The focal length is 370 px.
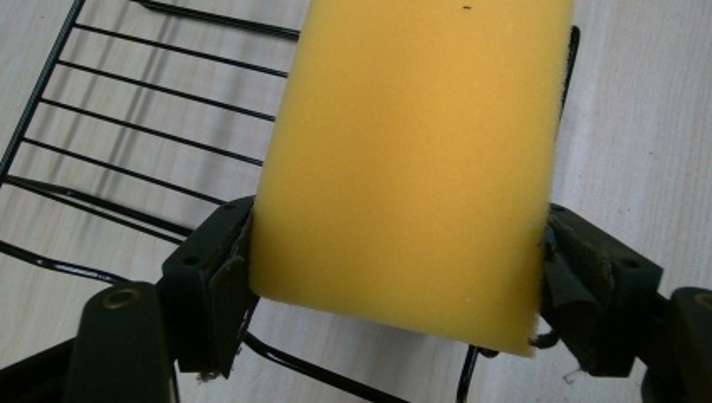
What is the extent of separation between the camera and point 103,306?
0.062 meters

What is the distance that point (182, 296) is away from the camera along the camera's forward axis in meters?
0.066

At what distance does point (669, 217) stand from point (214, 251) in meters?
0.169

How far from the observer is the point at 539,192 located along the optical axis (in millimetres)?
83

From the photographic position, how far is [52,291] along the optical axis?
17.2 centimetres

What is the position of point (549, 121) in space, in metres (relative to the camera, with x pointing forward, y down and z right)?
(0.085, -0.019, 0.046)

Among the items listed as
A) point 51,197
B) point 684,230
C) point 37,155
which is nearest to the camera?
point 684,230

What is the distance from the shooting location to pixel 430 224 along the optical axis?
0.262 feet

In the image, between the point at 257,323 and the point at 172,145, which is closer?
the point at 257,323

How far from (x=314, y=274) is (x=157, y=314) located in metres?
0.033

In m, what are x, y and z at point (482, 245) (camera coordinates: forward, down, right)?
(0.079, 0.010, 0.027)

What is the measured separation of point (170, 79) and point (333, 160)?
147 millimetres

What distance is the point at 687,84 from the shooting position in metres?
0.152

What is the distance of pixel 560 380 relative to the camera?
0.459ft

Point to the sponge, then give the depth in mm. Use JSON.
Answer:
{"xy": [412, 158], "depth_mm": 82}

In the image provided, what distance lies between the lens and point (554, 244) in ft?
0.269

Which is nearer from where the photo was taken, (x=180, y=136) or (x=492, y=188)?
(x=492, y=188)

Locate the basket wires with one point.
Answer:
(125,125)

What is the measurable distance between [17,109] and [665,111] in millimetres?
314
